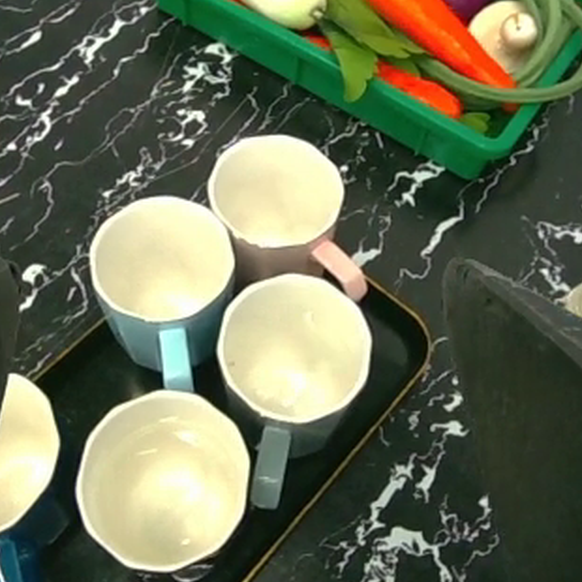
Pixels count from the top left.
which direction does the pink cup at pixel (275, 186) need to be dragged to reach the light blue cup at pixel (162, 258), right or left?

left

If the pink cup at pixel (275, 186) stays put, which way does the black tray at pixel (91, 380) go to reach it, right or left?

right

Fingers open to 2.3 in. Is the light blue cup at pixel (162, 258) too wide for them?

yes

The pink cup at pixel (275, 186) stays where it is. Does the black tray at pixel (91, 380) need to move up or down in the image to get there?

up

